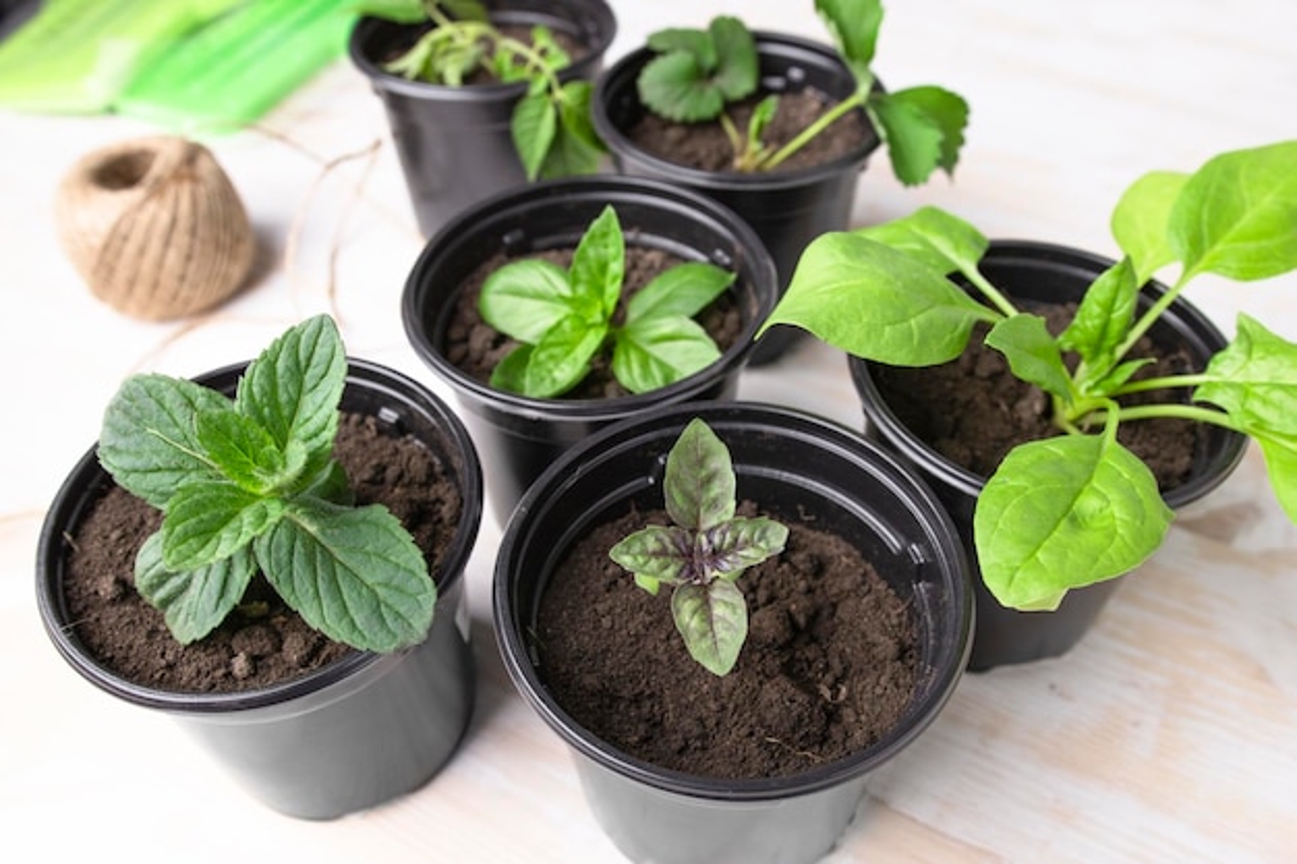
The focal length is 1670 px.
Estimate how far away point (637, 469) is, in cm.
46.8
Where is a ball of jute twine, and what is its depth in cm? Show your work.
Position in the image: (154, 226)
Edge pixels: (67, 175), (243, 280)
Size in the image = sqrt((243 - 67)^2 + (280 - 175)^2) = 205 px
True size ≈ 7.2 cm
Distance = focal length * true size / size in the image = 1670 * 7.2 / 205 = 58.7 cm
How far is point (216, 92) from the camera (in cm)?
70.6
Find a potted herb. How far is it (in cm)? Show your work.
Position in the image: (278, 570)
Edge pixels: (162, 376), (402, 790)
Size in the image = sqrt((402 - 162)^2 + (790 - 376)^2) = 479 px
True size ≈ 12.2 cm
Distance = focal length * true size / size in the image = 1670 * 12.2 / 479 = 42.5 cm
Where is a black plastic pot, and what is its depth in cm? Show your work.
Position in the image: (340, 701)
Edge pixels: (50, 639), (469, 655)
Size in the image = sqrt((469 - 50)^2 + (655 - 639)^2) = 419 px
True size ≈ 11.2 cm
Distance = focal length * true size / size in the image = 1670 * 11.2 / 419 = 44.6 cm
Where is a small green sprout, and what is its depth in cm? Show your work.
Position in the image: (262, 498)
Edge pixels: (129, 378), (415, 643)
Size in the image = sqrt((415 - 129)^2 + (643 - 378)^2) = 390 px
True size ≈ 9.8 cm
Distance = focal length * true size / size in the image = 1670 * 9.8 / 390 = 42.0 cm
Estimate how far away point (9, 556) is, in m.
0.539
